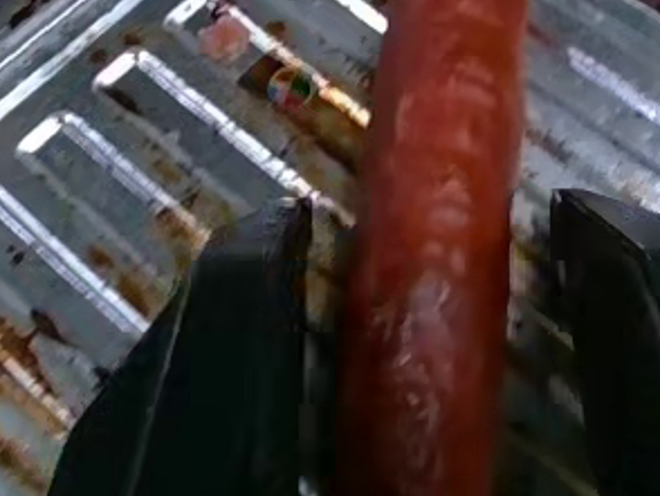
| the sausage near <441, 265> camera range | 8.8 centimetres |
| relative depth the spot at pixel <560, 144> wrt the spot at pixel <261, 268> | 3.1 centimetres |
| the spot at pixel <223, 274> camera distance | 7.9 centimetres |
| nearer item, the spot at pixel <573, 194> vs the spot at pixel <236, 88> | The spot at pixel <573, 194> |
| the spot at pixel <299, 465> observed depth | 9.2 centimetres |
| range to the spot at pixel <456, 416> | 8.4 centimetres |
